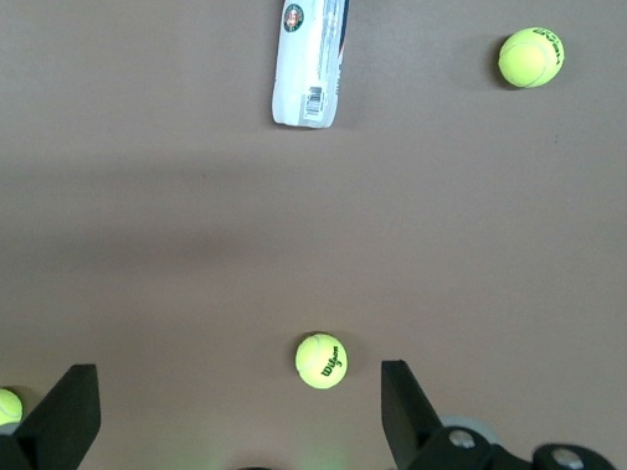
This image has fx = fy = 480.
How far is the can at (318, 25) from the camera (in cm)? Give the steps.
True size: about 7.0 cm
Opposite edges: (281, 21), (345, 29)
Apparent size = sqrt((345 - 281)^2 + (29 - 21)^2) = 64 px
Depth = focal length * true size / apparent size = 480 * 7.0 / 64 = 52.5 cm
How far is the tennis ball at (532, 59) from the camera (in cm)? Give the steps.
True size: about 6.4 cm
Opposite edges: (510, 36), (551, 78)
Apparent size = sqrt((551 - 510)^2 + (78 - 36)^2) = 59 px
Depth = focal length * true size / apparent size = 480 * 6.4 / 59 = 52.1 cm
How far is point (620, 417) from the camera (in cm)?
66.9
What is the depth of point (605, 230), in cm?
61.3
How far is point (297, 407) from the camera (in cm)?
68.1
